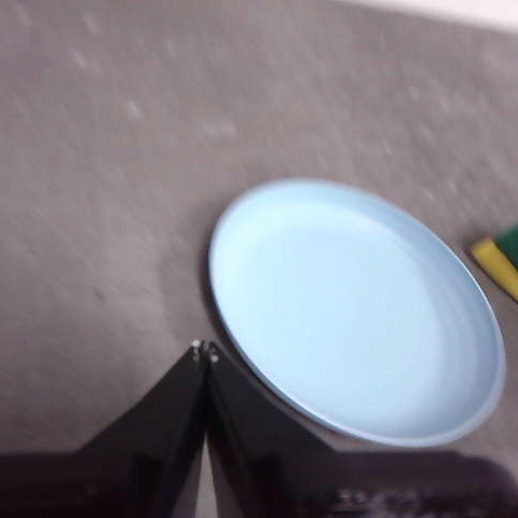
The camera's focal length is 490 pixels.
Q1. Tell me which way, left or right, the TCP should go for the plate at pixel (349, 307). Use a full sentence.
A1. To bring the tool in line with the plate at pixel (349, 307), nudge it right.

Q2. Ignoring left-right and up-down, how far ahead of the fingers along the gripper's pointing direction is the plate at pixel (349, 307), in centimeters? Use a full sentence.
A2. The fingertips would come level with the plate at pixel (349, 307) after a forward move of 18.9 cm.

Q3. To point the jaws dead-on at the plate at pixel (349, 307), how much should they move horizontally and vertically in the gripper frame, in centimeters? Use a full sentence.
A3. The in-plane displacement from the gripper axis to the plate at pixel (349, 307) amounts to 9.9 cm right and 7.6 cm down.

